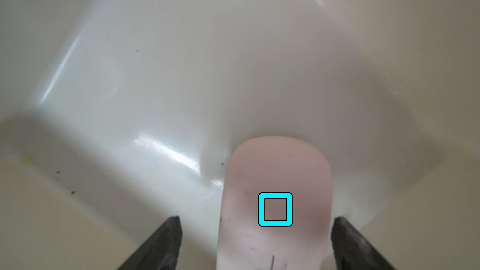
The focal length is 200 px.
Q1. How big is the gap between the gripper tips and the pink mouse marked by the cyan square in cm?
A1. 1.3

